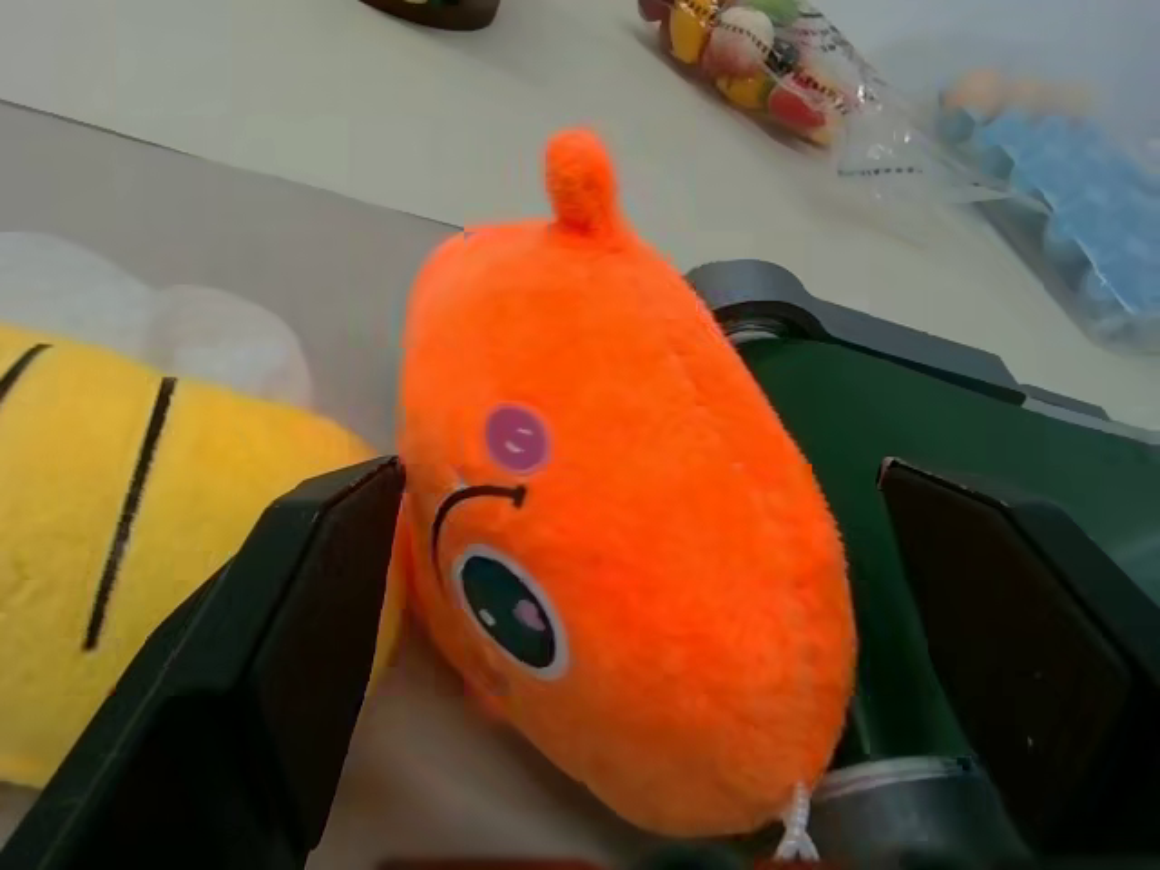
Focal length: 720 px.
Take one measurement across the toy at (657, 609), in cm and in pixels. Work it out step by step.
Real span ~ 9.4 cm
Edge pixels: (430, 257), (788, 811)
Span in the image = sqrt((788 - 430)**2 + (811 - 257)**2) = 660 px
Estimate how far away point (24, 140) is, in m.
0.182
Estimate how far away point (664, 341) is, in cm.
9.5
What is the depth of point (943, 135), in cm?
53.8
